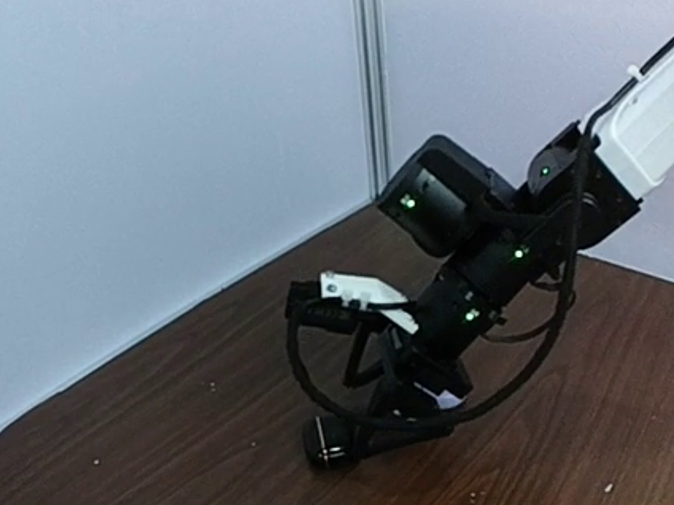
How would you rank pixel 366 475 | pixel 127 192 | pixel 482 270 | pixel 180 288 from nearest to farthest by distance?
pixel 482 270
pixel 366 475
pixel 127 192
pixel 180 288

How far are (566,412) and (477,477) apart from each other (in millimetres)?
114

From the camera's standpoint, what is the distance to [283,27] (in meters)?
0.713

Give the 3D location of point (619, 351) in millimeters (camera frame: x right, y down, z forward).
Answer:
(297, 98, 502)

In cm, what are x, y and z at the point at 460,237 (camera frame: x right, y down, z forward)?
(8.5, -1.1, 36.2)

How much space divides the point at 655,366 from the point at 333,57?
0.622 meters

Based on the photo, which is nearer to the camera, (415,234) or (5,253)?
(415,234)

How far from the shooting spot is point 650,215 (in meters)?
0.658

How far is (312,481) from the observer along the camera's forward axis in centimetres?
40.7

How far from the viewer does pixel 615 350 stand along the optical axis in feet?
1.660

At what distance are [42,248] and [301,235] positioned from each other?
398 millimetres

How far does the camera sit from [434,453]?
42.0cm

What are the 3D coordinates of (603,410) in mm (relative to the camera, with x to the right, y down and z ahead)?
(245, 140, 435)

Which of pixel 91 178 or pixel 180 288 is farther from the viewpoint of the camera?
pixel 180 288

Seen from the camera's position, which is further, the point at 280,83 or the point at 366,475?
the point at 280,83

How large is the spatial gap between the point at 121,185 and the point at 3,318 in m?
0.201

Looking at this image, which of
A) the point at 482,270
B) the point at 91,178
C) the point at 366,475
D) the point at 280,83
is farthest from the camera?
the point at 280,83

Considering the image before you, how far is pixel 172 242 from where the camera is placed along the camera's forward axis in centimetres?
65.2

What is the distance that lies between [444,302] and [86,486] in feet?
1.153

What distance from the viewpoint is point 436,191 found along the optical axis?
1.153 ft

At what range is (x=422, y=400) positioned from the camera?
1.234ft

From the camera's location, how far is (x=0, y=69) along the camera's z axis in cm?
44.8

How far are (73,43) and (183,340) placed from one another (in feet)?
1.182
